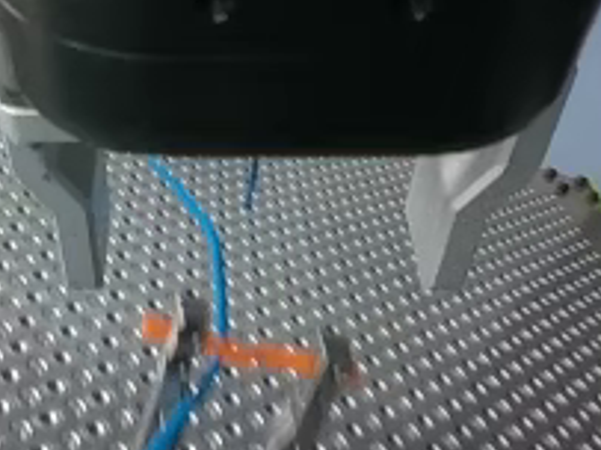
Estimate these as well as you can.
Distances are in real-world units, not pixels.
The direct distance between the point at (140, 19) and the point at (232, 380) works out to 36 centimeters.
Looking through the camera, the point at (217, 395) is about 42 centimeters away.
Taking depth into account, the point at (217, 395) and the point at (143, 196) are 18 centimeters apart.
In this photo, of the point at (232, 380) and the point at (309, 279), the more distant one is the point at (309, 279).
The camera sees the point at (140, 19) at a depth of 8 centimeters.
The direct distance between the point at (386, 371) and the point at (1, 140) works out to 28 centimeters.
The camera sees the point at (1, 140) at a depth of 56 centimeters.
